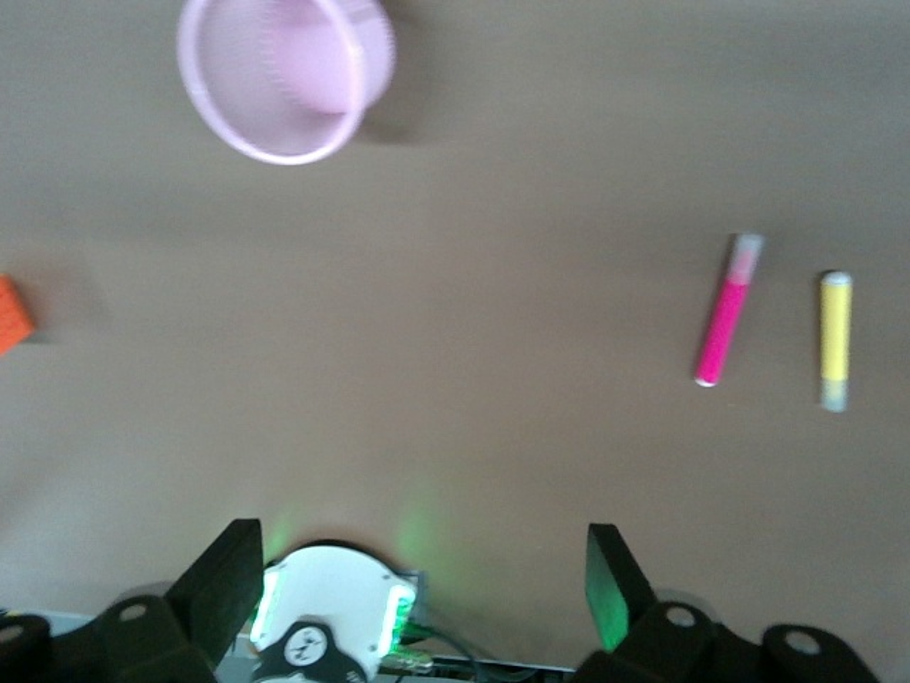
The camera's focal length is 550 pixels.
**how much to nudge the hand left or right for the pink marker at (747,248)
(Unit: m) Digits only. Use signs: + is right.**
0.215

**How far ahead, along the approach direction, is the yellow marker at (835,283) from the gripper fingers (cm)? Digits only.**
24.0

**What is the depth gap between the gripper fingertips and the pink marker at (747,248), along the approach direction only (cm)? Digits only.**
23.6

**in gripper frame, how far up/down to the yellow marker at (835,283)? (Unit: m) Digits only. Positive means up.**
0.088

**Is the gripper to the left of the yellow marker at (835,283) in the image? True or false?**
true

